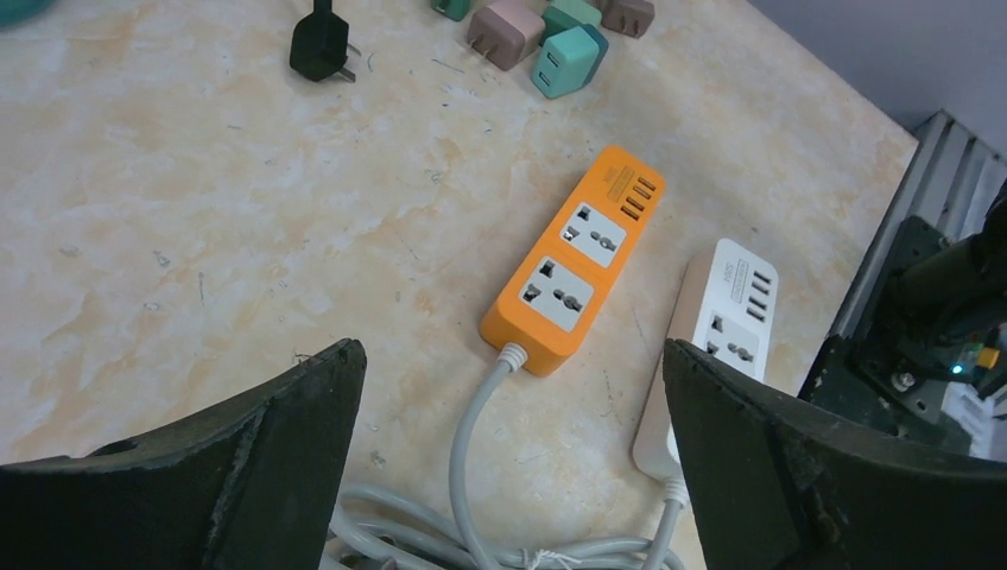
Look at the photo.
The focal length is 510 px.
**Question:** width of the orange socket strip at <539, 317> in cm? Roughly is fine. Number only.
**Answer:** 5

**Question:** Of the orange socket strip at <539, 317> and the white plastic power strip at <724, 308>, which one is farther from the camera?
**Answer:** white plastic power strip

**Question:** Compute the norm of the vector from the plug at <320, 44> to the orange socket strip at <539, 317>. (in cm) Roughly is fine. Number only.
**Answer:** 21

